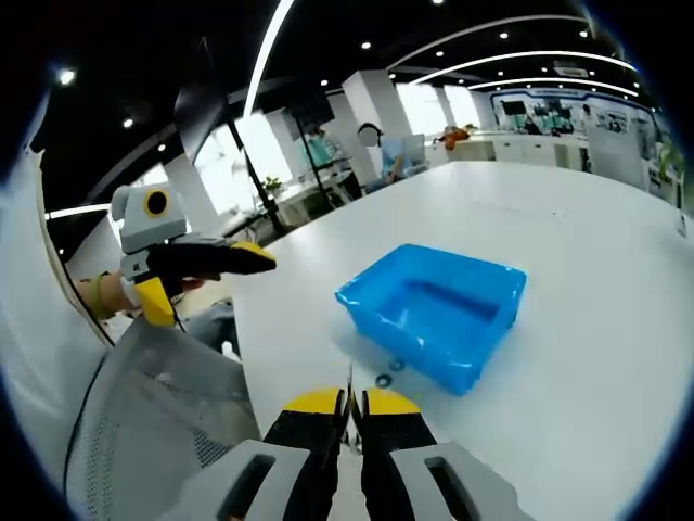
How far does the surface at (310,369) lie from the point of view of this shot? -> Looks like 241 mm.
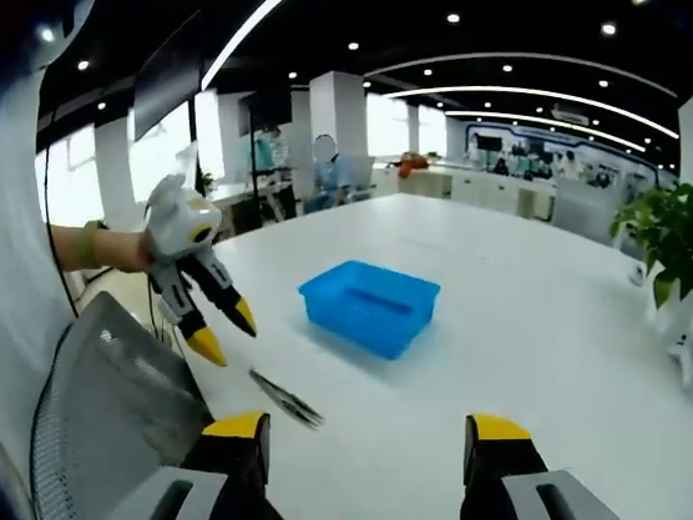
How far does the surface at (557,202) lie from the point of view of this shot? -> Looks like 1202 mm.
